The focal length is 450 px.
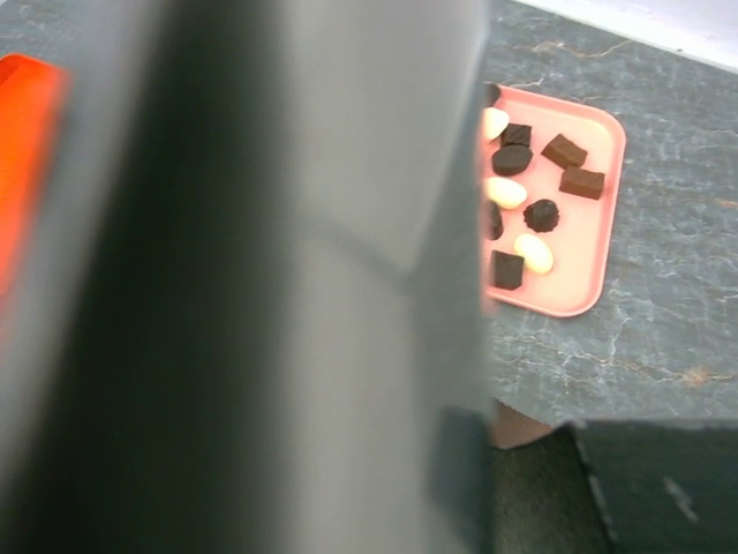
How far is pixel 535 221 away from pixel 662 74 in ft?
0.793

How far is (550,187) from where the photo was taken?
40.6 cm

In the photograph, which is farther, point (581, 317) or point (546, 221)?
point (546, 221)

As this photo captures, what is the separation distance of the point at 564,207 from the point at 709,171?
14.6 centimetres

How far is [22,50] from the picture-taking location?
0.510 m

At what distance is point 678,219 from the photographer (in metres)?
0.391

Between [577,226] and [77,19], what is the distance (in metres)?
0.603

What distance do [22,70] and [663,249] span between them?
2.223 feet

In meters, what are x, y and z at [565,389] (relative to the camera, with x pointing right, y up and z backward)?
(0.149, -0.083, -0.336)

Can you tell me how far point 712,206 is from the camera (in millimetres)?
396

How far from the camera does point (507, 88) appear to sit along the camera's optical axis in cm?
44.1

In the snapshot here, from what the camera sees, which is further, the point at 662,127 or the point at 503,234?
the point at 662,127

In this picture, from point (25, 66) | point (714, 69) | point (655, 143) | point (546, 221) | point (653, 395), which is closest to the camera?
point (653, 395)

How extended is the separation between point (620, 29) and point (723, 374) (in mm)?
378

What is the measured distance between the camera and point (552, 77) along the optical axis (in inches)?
18.27

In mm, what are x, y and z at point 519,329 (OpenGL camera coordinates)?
(121, -41, -356)

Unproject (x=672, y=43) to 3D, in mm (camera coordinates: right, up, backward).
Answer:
(328, 252, -479)

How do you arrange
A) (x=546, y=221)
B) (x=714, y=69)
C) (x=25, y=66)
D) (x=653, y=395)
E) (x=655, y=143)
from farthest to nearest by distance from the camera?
(x=25, y=66) → (x=714, y=69) → (x=655, y=143) → (x=546, y=221) → (x=653, y=395)

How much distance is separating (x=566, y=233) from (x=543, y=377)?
129 millimetres

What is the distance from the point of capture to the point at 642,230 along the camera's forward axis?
389 mm

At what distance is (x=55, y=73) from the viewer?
49.2 cm

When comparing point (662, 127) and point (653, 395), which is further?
point (662, 127)

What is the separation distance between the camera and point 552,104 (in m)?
0.436
